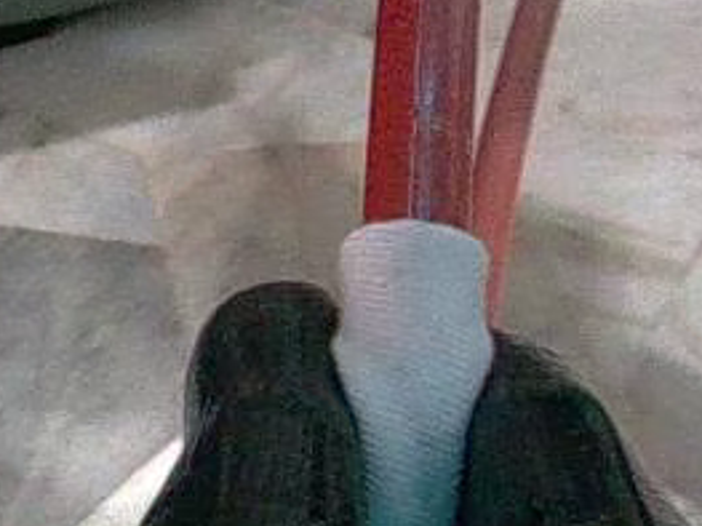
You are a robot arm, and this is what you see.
Given the spot at (620, 340) and the spot at (428, 81), the farther one from the lens is the spot at (620, 340).
The spot at (142, 303) has a depth from the camera of 38.2 inches.
The distance from the spot at (142, 303) to the spot at (428, 81) is 35.5 inches.
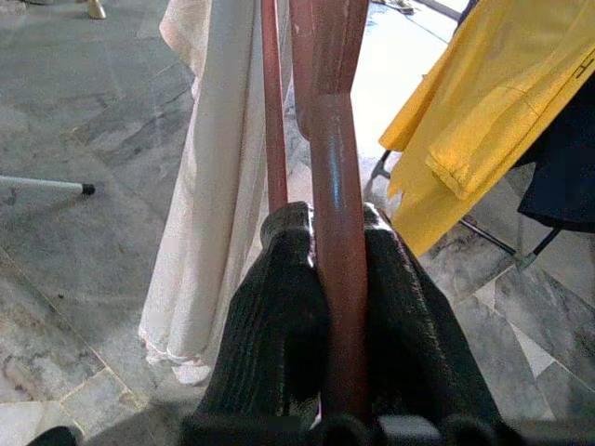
Given the spot at (506, 366) and the spot at (558, 92), the farther one from the lens is the spot at (506, 366).
The spot at (9, 189) has a depth from the camera of 35.1 inches.
The distance from the spot at (569, 284) to the spot at (403, 288) is 54.2 inches.
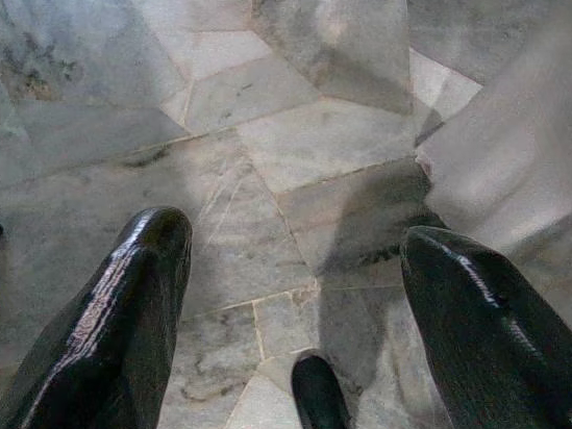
Given the spot at (368, 371) and the spot at (11, 75), the farther one from the lens is the spot at (11, 75).
The spot at (471, 244) has a depth from the camera of 3.2 inches.
The distance from the spot at (471, 244) to the spot at (5, 17) is 41.5 inches.
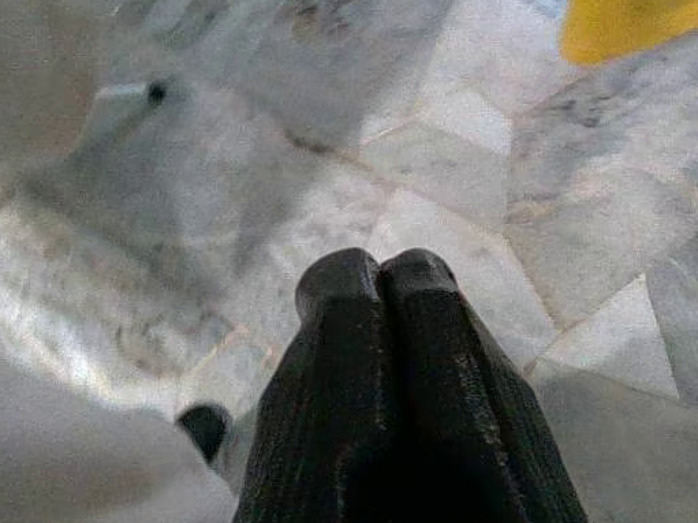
Given the spot at (362, 19) and the spot at (537, 377), the farther one from the lens is the spot at (362, 19).
The spot at (631, 83) has a depth from the camera of 33.2 inches.
The distance from the spot at (537, 377) to the spot at (362, 19) is 26.4 inches.
